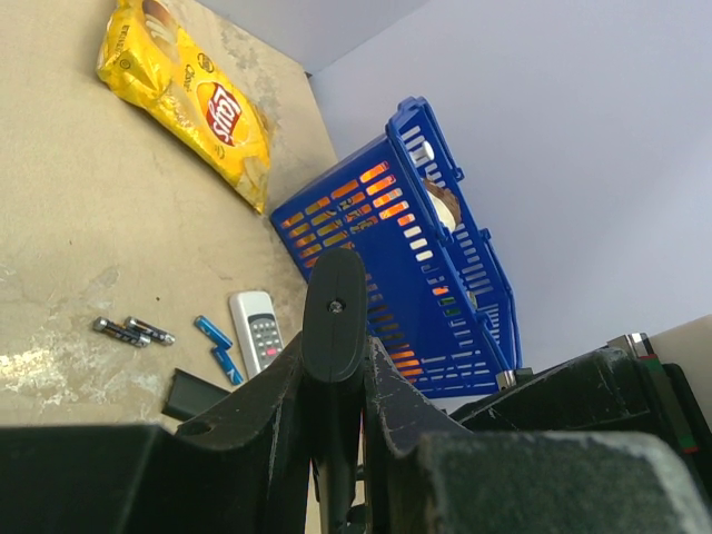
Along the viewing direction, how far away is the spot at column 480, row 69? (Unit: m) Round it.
0.77 metres

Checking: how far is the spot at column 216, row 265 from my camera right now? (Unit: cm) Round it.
45 centimetres

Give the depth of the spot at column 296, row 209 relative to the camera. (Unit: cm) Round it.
54 centimetres

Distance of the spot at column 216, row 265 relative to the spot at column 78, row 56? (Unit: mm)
225 millimetres

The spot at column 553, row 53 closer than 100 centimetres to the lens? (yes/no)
Yes

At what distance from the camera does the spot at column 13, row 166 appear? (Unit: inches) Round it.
12 inches

